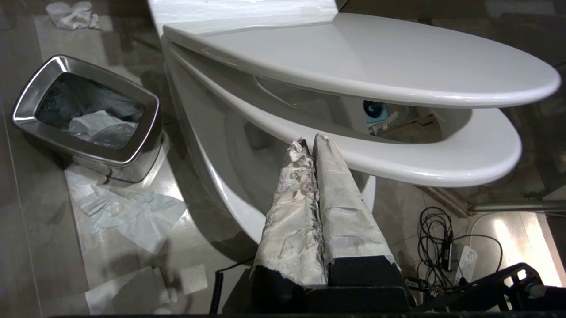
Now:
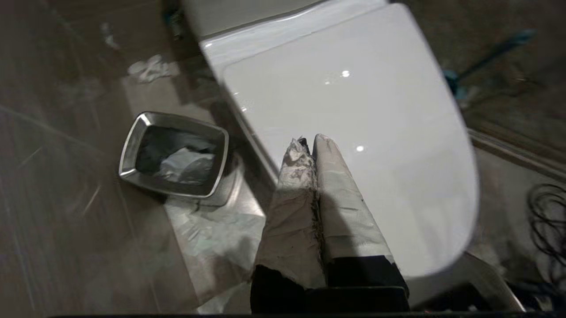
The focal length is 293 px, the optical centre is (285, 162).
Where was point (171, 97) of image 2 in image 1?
[97, 54]
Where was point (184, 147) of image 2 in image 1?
[103, 110]
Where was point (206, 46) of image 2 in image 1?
[153, 1]
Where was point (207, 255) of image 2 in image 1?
[109, 235]
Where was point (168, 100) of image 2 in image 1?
[92, 56]
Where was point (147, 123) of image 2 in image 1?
[62, 69]
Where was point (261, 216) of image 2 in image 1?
[179, 199]
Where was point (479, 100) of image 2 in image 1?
[397, 124]
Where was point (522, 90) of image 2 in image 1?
[430, 122]
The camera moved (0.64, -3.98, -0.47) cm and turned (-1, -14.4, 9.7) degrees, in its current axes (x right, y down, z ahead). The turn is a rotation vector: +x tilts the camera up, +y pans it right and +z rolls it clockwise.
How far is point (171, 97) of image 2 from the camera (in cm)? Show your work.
Match in image 1: (97, 54)
Lens distortion: small
With the camera's turn undone = (97, 54) rotated by (1, 14.4, -9.7) degrees = (174, 85)
Parallax in y = 85 - 97 = -12 px
Pixels from centre = 85 - 162 = -77 px
Depth = (focal length * move down - pixels from centre * move ahead) / parallax = (293 * (-3.98) - (-77) * (-0.47)) / (-12) = (-1166.14 - 36.19) / (-12) = -1202.33 / (-12) = 100.2 cm
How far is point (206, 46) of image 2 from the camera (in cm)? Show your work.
Match in image 1: (153, 1)
Lens distortion: small
With the camera's turn undone = (153, 1) rotated by (1, 14.4, -9.7) degrees = (210, 25)
Parallax in y = 25 - 46 = -21 px
Pixels from centre = 25 - 162 = -137 px
Depth = (focal length * move down - pixels from centre * move ahead) / parallax = (293 * (-3.98) - (-137) * (-0.47)) / (-21) = (-1166.14 - 64.39) / (-21) = -1230.53 / (-21) = 58.6 cm
